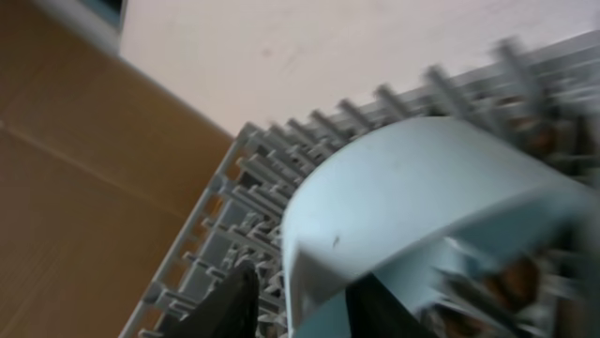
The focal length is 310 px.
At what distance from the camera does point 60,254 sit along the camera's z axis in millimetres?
546

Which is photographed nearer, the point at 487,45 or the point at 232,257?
the point at 487,45

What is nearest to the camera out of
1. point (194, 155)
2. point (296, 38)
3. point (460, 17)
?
point (460, 17)

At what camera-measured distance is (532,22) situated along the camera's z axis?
0.239m

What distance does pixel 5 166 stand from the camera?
0.509 metres

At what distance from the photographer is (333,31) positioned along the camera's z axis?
333 millimetres

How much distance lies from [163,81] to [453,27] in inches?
22.37

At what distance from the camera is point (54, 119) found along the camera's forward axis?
1.802 feet

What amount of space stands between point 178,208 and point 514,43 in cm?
64.0

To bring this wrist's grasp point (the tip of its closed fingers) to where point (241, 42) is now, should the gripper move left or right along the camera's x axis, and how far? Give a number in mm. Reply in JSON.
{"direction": "left", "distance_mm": 83}

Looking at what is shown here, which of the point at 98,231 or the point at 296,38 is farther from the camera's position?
the point at 98,231

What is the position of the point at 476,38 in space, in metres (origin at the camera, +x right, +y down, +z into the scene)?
(0.156, -0.117, 0.270)

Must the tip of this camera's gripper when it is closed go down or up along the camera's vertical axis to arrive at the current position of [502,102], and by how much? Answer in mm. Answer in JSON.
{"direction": "up", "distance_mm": 94}

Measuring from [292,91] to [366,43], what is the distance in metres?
0.162

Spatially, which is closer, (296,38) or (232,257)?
(296,38)

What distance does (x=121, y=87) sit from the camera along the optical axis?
615mm

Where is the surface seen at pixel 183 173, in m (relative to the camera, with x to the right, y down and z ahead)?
(-0.265, 0.008, 0.677)

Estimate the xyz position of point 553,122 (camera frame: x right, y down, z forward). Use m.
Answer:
(0.185, -0.035, 0.222)

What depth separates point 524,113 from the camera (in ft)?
0.798

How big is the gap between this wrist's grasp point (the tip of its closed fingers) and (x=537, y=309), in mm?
155

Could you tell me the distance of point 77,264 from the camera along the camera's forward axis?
55.9cm

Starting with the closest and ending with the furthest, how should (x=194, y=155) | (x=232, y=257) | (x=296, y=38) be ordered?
1. (x=296, y=38)
2. (x=232, y=257)
3. (x=194, y=155)

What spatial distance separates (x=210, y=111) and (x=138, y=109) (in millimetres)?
145

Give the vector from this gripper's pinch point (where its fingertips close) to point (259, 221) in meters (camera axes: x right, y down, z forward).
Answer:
(-0.069, 0.050, 0.399)

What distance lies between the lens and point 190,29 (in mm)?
446

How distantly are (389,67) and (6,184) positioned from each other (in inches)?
25.05

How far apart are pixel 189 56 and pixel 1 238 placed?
437 mm
